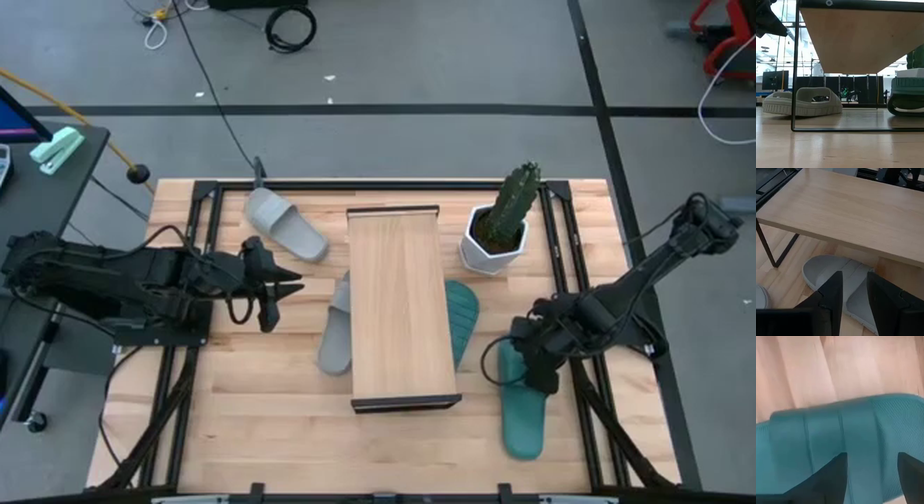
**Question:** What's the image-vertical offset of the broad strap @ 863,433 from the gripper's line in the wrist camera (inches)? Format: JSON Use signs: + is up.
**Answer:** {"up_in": 0.3}

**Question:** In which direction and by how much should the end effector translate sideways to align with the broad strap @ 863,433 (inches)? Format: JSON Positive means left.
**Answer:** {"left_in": 0.3}

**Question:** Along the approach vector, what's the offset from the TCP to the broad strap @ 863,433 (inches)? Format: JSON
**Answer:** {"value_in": 0.8}

